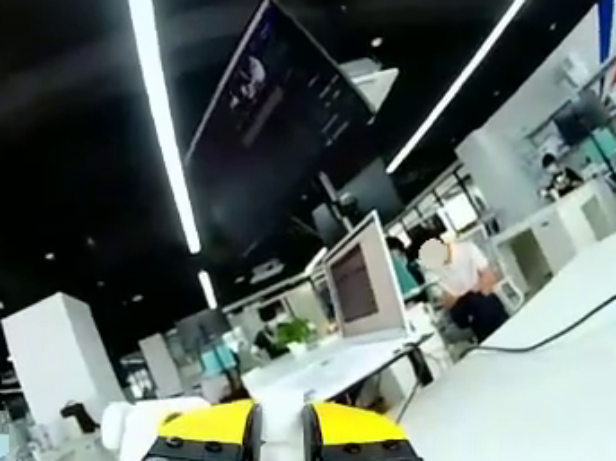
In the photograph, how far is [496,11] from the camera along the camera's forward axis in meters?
3.88

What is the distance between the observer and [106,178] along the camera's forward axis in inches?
138.57

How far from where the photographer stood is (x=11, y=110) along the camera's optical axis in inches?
88.94

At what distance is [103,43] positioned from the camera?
2.27 metres

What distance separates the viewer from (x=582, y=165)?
4.24 m

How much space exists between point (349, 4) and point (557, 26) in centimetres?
380.4

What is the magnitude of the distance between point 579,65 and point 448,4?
2487 millimetres

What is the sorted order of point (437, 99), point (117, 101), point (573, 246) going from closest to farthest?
1. point (117, 101)
2. point (573, 246)
3. point (437, 99)

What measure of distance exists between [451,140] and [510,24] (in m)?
2.40

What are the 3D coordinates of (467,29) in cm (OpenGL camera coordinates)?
(208.6, 256.4, -408.2)

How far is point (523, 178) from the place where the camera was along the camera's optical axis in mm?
5147

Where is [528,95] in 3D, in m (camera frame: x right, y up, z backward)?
(3.497, 2.102, -4.986)

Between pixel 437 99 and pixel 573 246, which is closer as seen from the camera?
pixel 573 246

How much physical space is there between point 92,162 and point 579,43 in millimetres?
6585

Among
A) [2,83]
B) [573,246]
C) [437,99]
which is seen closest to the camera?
[2,83]

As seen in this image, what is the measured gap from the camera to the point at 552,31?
443.5 cm

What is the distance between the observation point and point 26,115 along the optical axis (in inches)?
93.88

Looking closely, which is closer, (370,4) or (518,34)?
(370,4)

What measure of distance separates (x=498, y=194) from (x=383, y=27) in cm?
327.9

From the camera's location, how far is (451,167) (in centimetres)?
614.9

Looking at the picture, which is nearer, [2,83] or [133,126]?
[2,83]

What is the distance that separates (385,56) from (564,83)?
296.2cm

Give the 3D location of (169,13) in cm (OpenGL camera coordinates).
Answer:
(-105.5, 171.6, -248.9)
